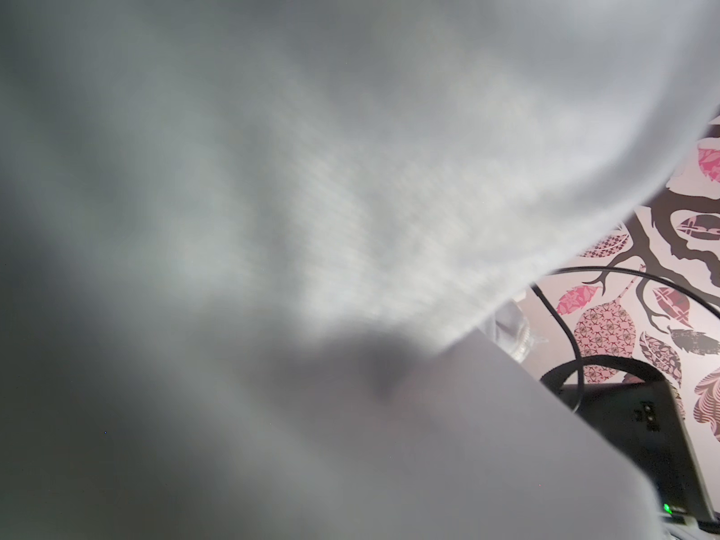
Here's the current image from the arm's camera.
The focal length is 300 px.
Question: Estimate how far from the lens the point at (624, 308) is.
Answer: Around 496 millimetres.

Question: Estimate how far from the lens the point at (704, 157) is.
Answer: Around 418 millimetres.

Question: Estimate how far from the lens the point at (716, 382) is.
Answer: Around 462 millimetres.

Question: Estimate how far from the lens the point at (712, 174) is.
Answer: Around 417 millimetres.

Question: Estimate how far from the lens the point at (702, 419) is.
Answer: Around 480 millimetres.

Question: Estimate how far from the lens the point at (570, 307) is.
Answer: Around 533 millimetres.

